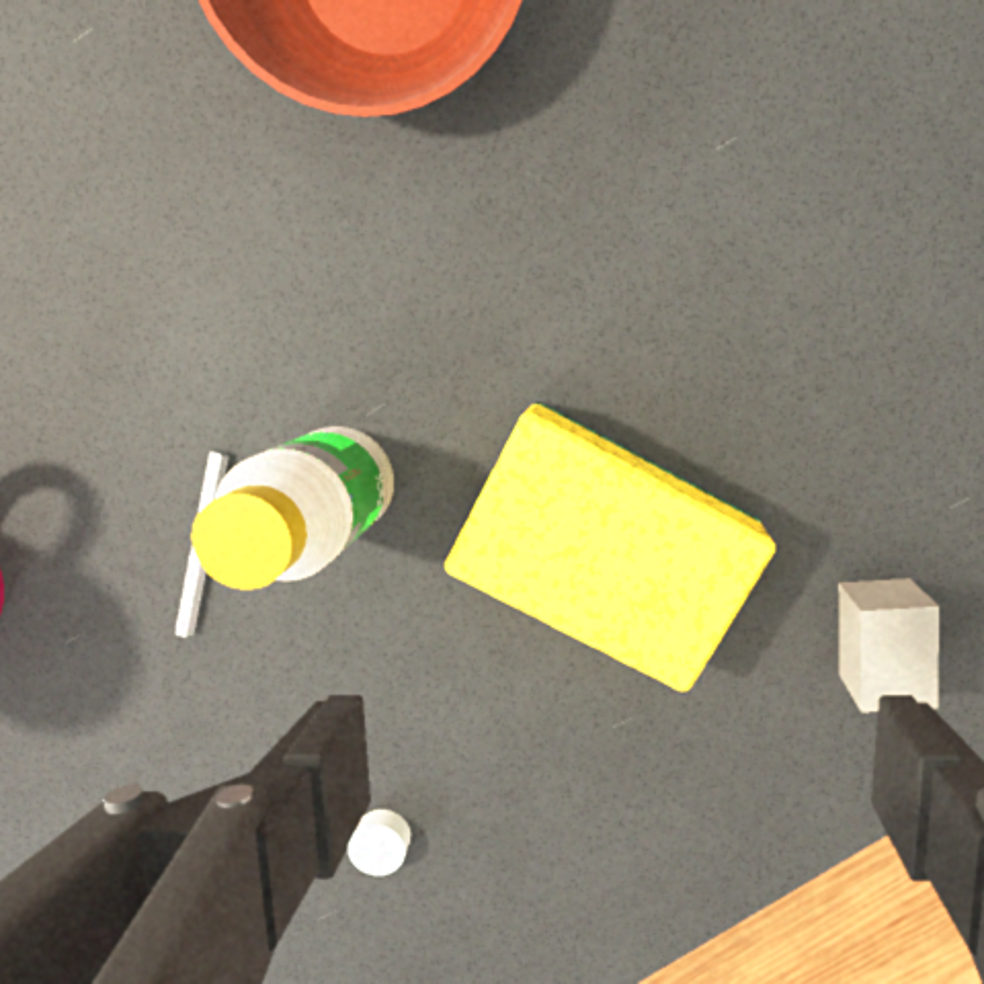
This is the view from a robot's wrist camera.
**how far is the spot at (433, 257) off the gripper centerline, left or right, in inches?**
2.8 inches to the left

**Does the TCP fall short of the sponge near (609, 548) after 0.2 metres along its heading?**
no

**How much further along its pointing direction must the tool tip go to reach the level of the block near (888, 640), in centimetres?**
16.4 centimetres

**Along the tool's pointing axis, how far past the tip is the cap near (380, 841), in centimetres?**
18.5 centimetres

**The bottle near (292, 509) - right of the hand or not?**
no

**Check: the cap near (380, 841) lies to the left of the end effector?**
yes

